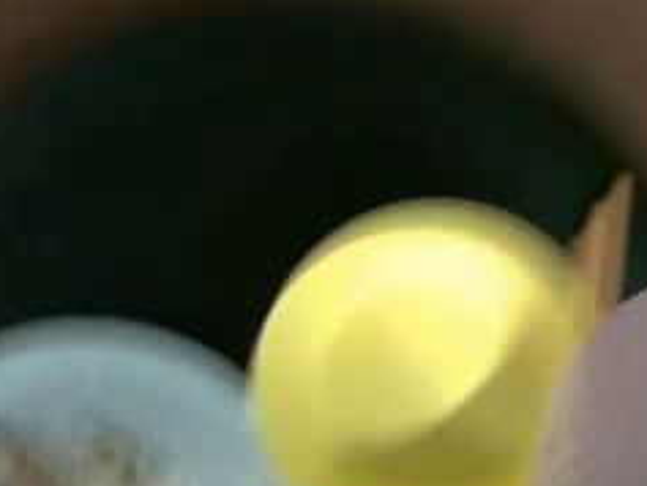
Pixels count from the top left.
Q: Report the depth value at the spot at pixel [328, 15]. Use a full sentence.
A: The camera is separated from the spot at pixel [328, 15] by 368 mm.
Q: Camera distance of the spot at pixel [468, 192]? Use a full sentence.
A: The range from the camera to the spot at pixel [468, 192] is 352 mm.
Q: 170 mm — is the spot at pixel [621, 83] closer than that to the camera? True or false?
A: false
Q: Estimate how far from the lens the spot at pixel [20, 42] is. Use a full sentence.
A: The estimated depth of the spot at pixel [20, 42] from the camera is 390 mm.
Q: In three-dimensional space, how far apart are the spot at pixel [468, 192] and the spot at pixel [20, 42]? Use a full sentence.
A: As the crow flies, the spot at pixel [468, 192] to the spot at pixel [20, 42] is 189 mm.
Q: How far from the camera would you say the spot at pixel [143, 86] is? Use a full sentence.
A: The spot at pixel [143, 86] is at a depth of 376 mm.
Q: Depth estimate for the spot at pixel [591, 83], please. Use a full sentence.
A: The distance between the camera and the spot at pixel [591, 83] comes out to 353 mm.
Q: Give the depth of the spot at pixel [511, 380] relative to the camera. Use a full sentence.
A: The distance between the camera and the spot at pixel [511, 380] comes out to 311 mm.
